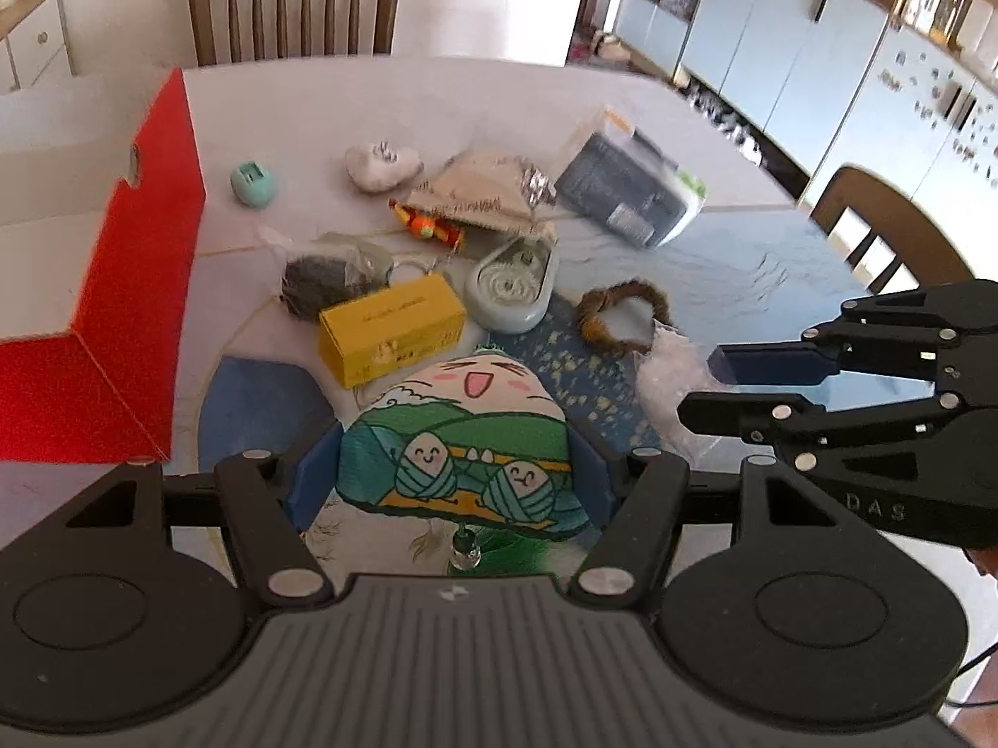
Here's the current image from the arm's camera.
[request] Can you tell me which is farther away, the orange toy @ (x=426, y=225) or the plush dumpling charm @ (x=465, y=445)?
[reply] The orange toy.
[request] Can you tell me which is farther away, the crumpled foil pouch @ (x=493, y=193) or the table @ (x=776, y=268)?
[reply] The table.
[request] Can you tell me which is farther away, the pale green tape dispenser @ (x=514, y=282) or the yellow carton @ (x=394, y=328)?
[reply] The pale green tape dispenser.
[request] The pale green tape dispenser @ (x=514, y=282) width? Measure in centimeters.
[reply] 5.3 centimeters.
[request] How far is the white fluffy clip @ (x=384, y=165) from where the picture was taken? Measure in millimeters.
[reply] 364 millimeters.
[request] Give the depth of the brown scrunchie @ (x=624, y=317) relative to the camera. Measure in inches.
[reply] 13.0 inches.
